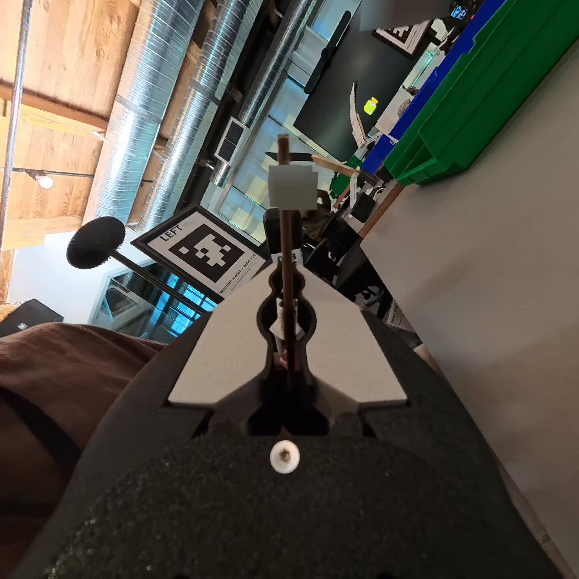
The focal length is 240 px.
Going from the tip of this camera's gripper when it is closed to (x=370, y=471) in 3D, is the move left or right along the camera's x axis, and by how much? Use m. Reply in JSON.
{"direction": "right", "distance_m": 0.017}

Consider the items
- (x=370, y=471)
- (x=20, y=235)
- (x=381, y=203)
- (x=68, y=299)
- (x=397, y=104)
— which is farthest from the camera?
(x=68, y=299)

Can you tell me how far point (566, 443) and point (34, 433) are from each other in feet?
1.222

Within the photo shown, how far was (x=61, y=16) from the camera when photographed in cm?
199.5

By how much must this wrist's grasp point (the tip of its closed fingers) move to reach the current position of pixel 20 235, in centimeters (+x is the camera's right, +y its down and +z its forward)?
(-277.9, -53.8, 236.0)

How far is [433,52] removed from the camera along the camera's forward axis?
365.7 centimetres

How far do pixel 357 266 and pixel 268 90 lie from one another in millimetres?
4349

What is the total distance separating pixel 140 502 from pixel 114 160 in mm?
3369

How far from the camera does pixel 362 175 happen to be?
121.9 centimetres

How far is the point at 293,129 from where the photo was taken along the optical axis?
4.819 m

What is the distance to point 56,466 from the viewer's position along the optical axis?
205mm

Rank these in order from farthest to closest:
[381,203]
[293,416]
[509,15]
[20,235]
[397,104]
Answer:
[20,235] → [397,104] → [381,203] → [509,15] → [293,416]

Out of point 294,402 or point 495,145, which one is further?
point 495,145

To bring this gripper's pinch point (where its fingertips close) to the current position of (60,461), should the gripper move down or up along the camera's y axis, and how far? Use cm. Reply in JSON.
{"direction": "down", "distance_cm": 16.2}

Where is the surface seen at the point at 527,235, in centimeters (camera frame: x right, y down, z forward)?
(20.1, -4.5, 20.5)

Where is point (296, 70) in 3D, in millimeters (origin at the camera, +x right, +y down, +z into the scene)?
(135, -3991, 4431)

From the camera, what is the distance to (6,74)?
1.914 metres

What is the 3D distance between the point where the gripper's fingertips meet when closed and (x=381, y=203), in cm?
71.0

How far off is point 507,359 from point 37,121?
10.597ft

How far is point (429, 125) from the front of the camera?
0.372 m

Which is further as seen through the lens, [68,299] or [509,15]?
[68,299]

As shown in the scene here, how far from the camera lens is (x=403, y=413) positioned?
6.1 centimetres

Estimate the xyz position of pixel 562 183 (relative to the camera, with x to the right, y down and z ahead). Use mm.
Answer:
(231, -90, 206)

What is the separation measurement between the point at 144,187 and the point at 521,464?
15.701 ft

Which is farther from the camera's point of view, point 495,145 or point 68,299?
point 68,299

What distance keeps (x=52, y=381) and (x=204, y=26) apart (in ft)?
14.743

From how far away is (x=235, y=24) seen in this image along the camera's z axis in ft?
8.778
